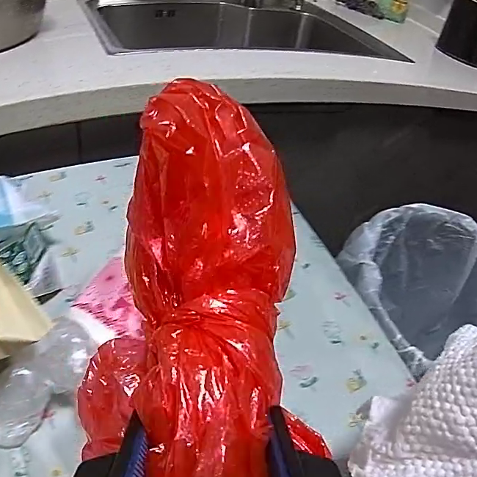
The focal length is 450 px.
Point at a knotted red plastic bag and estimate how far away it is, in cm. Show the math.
Pixel: (210, 296)
Edges: (90, 363), (274, 357)
Size in the image = √((274 - 90)² + (363 - 357)²) = 184 px
Real size ≈ 5.2 cm
Distance = focal length × real size / size in the image = 450 × 5.2 / 184 = 12.7 cm
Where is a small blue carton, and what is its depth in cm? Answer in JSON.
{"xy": [5, 223], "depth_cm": 34.7}
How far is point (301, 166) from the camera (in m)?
0.705
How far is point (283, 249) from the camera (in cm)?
12.9
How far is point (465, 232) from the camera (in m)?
0.474
